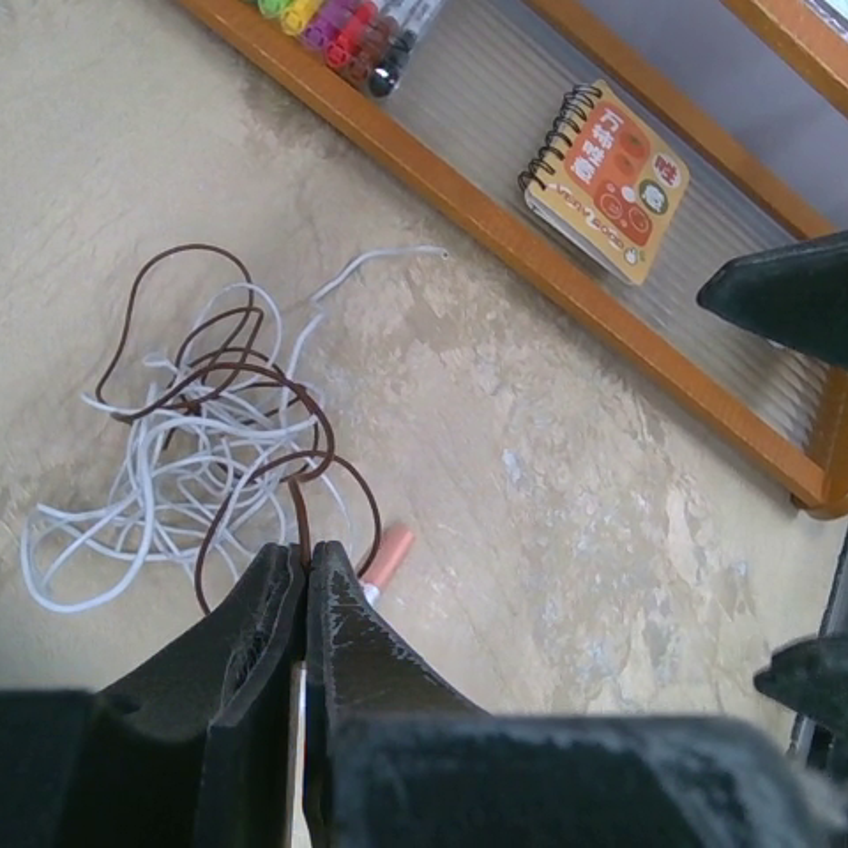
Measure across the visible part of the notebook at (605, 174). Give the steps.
Actual span ≈ 8.6 cm
Edge pixels: (546, 133), (670, 221)
Span in the image = √((670 − 546)² + (221 − 133)²) = 152 px
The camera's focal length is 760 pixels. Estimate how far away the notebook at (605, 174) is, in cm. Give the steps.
Depth = focal length × actual span ÷ span in the image = 760 × 8.6 ÷ 152 = 43.0 cm
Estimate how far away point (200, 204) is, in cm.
34.8
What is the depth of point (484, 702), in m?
0.333
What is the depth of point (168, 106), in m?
0.355
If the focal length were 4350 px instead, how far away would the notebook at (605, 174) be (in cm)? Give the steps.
Depth = focal length × actual span ÷ span in the image = 4350 × 8.6 ÷ 152 = 246.1 cm
